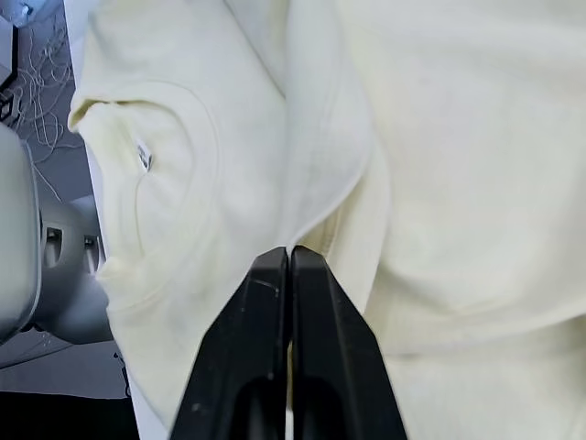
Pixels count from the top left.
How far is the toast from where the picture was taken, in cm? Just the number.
no toast in view
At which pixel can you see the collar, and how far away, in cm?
(175, 184), 15.5 cm
